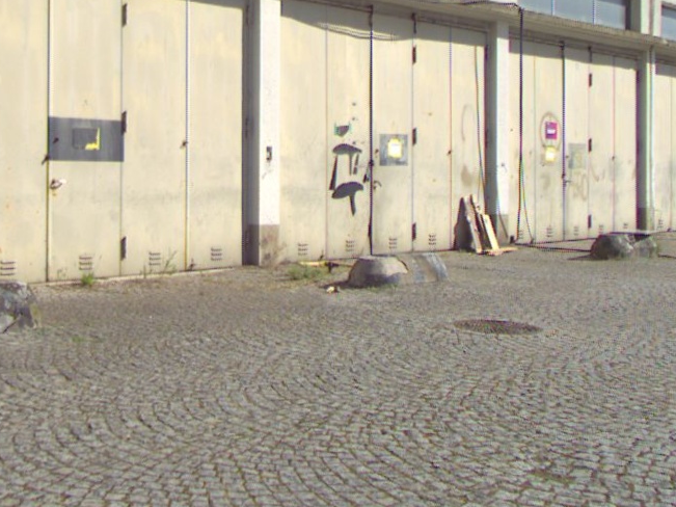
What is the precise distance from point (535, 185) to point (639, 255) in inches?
127

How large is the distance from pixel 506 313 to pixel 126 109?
187 inches

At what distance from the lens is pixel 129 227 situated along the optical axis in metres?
12.0

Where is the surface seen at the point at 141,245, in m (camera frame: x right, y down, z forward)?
(-2.32, -0.07, 12.11)

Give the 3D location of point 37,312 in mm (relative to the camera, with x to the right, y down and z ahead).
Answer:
(-2648, 526, 8918)

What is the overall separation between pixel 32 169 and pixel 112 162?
1158 millimetres

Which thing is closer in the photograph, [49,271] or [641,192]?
[49,271]

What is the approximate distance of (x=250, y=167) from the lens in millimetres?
13613

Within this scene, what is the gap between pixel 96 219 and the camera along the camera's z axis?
37.9ft

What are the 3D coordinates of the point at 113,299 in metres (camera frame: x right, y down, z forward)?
(-2.18, 0.45, 9.96)

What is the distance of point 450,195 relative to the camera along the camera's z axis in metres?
17.3

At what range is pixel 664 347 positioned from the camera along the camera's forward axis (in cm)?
876

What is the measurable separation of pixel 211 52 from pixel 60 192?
2928 millimetres

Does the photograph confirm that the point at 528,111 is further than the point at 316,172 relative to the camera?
Yes

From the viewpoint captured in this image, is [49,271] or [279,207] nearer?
[49,271]

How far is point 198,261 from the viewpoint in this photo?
42.1 feet

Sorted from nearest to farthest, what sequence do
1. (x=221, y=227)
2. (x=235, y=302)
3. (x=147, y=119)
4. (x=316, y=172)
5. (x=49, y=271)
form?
(x=235, y=302) → (x=49, y=271) → (x=147, y=119) → (x=221, y=227) → (x=316, y=172)

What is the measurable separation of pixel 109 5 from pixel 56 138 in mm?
1708

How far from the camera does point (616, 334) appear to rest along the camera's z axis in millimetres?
9355

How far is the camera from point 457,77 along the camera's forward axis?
17.4m

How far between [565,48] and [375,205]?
6.45 m

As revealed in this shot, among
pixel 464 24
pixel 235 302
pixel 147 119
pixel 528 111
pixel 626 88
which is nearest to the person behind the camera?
pixel 235 302

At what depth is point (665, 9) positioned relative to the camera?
2328cm
